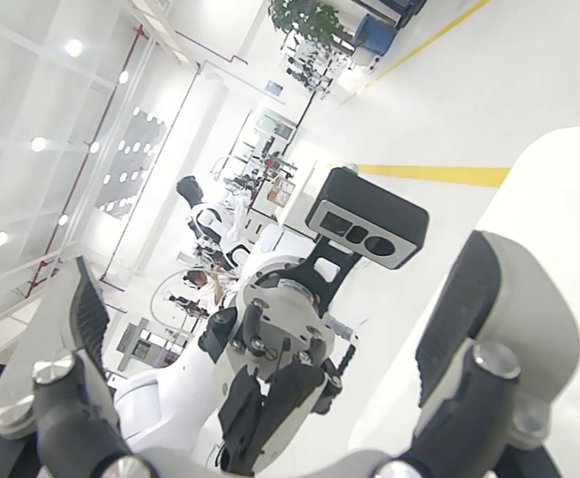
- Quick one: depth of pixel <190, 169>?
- 283.5 inches or so.
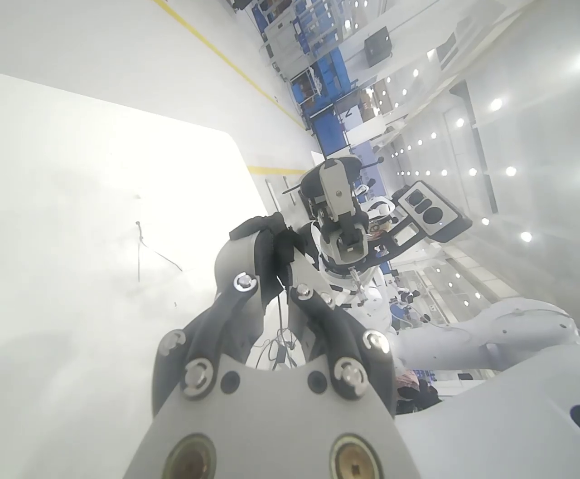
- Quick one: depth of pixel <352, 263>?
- 9.9 inches or so.
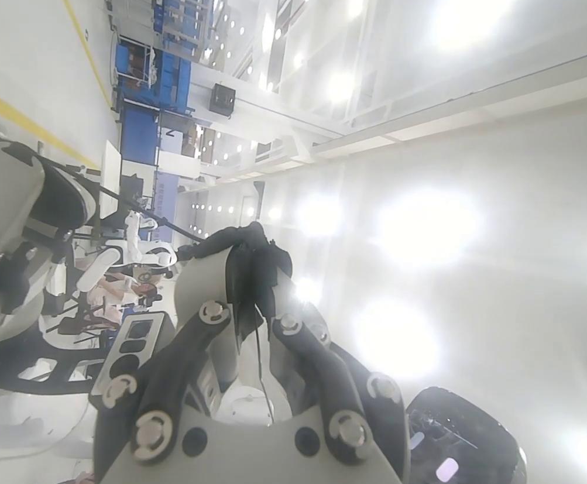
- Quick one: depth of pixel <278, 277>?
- 4.5 inches or so.
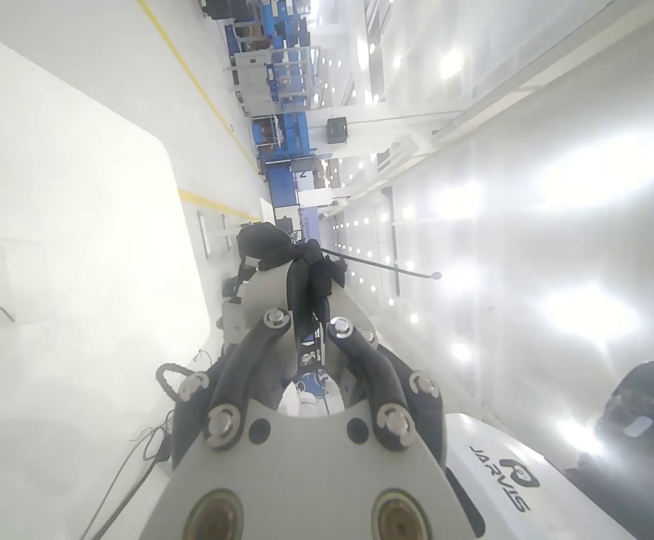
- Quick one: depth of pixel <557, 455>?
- 136.5 inches or so.
